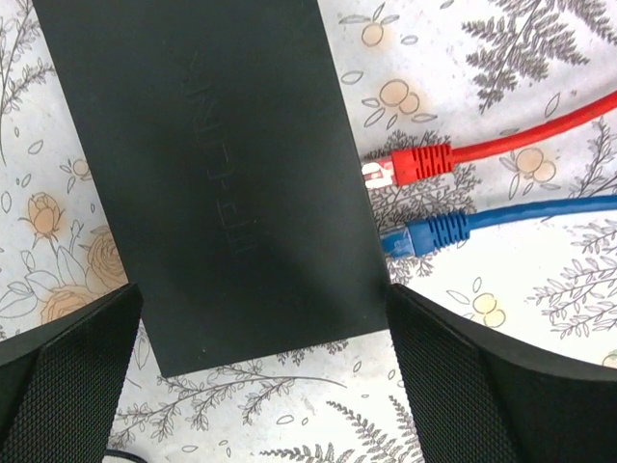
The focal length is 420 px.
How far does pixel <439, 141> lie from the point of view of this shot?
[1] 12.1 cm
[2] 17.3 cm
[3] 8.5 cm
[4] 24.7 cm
[2]

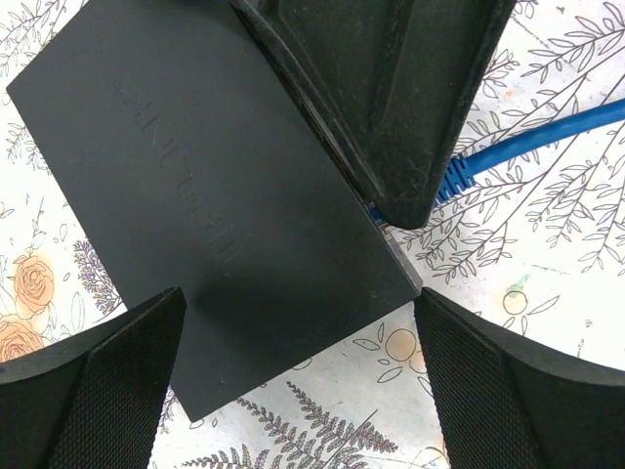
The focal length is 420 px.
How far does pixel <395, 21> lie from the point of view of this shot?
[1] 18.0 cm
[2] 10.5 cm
[2]

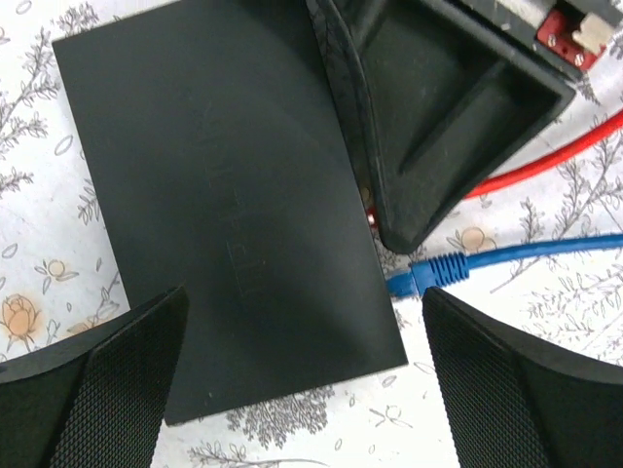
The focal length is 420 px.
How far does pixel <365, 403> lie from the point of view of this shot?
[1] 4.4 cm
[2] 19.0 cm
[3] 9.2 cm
[2]

